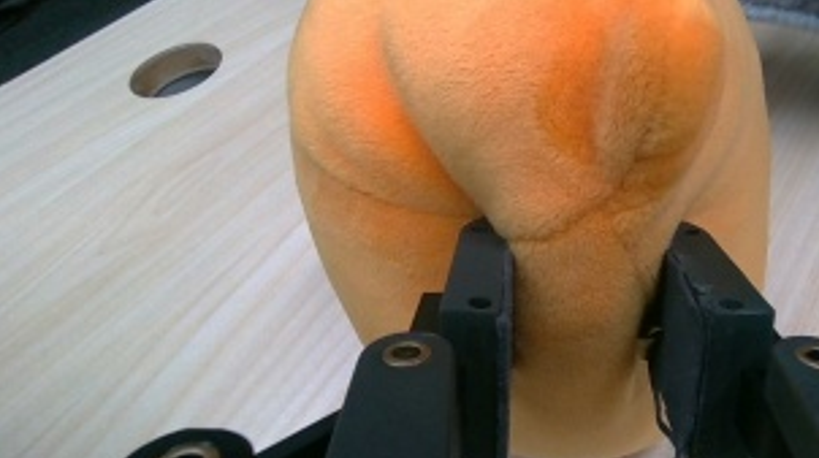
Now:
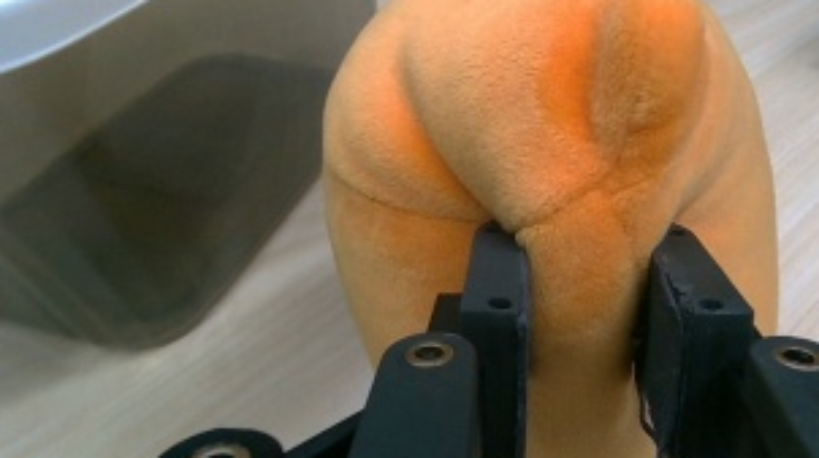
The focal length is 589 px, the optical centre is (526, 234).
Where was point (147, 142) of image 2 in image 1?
out of view
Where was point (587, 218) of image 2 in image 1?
moved
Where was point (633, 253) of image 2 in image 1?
moved
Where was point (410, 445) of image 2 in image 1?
on the gripper
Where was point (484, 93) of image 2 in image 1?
moved
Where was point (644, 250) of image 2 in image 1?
moved
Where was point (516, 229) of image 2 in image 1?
moved
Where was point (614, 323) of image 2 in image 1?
moved
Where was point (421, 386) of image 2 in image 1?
on the gripper
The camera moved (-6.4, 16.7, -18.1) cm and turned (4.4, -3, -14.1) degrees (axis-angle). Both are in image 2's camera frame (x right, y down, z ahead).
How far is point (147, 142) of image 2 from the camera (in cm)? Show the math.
In image 1: out of view, so can't triangulate
Depth ≈ 17.4 cm
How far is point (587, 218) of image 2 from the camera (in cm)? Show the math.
In image 1: it moved, so can't triangulate
Depth ≈ 8.8 cm
